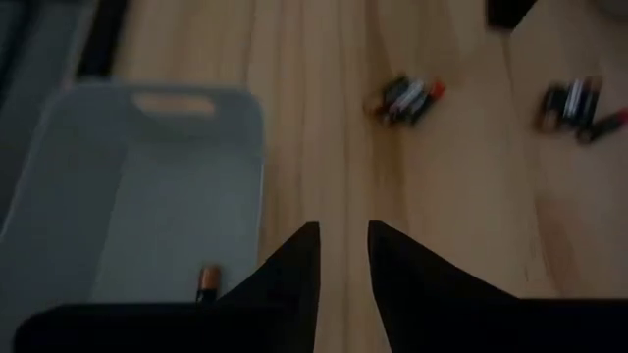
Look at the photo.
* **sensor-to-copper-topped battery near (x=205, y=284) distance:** 0.23 m
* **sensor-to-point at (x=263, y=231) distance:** 0.26 m
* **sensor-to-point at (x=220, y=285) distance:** 0.24 m
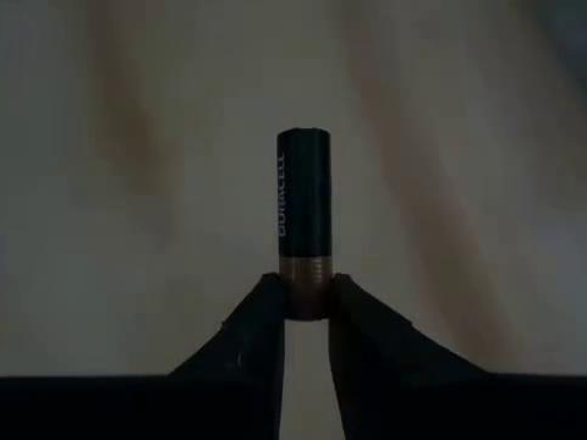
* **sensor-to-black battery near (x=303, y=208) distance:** 0.10 m
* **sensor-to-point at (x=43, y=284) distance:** 0.18 m
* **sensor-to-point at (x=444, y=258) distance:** 0.21 m
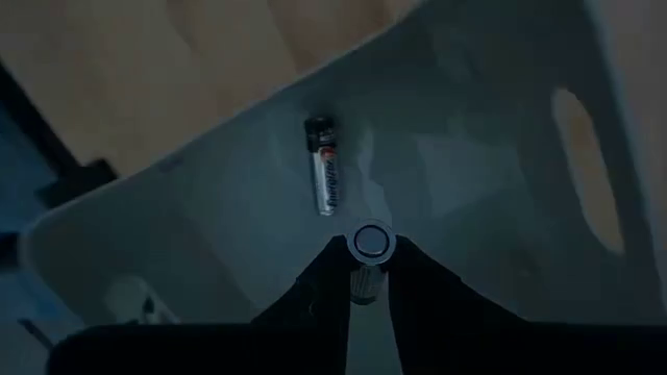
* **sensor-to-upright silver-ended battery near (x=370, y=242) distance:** 0.09 m
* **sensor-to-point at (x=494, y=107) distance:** 0.15 m
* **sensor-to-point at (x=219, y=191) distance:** 0.19 m
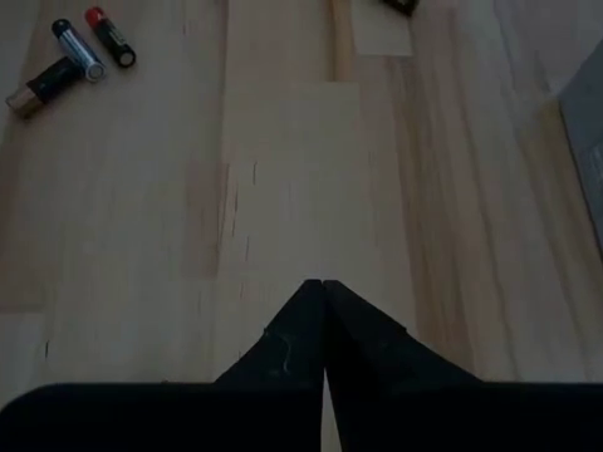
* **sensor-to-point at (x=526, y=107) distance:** 0.29 m
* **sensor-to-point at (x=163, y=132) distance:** 0.26 m
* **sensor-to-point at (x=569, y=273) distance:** 0.24 m
